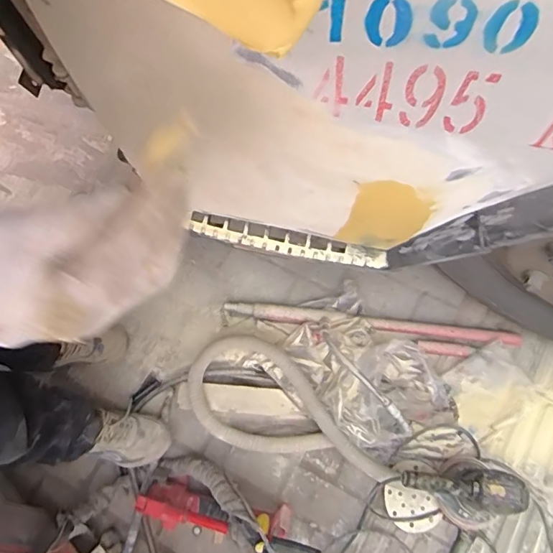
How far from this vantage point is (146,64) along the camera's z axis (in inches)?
16.21

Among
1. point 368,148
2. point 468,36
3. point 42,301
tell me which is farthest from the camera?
point 368,148

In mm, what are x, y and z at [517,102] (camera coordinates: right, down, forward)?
(186, -135, 374)

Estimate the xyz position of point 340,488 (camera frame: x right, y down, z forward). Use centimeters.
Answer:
(14.2, 47.5, 108.3)

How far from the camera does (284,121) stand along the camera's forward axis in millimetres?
461

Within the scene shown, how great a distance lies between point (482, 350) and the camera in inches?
44.37

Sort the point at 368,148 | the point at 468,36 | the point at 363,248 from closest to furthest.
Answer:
the point at 468,36 → the point at 368,148 → the point at 363,248

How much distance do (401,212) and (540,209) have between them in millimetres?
147

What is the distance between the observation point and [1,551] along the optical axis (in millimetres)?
789

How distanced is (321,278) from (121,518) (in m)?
0.722

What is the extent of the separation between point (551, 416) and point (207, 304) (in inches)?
33.59

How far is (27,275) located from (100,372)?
0.989 m

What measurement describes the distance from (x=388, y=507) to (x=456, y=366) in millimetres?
351

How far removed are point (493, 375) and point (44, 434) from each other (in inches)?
37.20

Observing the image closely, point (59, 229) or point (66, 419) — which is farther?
point (66, 419)

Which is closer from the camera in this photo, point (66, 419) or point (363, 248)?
point (363, 248)

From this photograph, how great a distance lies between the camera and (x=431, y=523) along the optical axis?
1058 mm

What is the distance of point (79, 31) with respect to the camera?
40.8 centimetres

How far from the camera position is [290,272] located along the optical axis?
1253mm

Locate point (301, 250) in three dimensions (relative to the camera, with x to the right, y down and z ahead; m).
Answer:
(0.041, -0.042, 0.783)

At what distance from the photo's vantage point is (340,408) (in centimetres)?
105.7

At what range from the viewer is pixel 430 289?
1189 millimetres
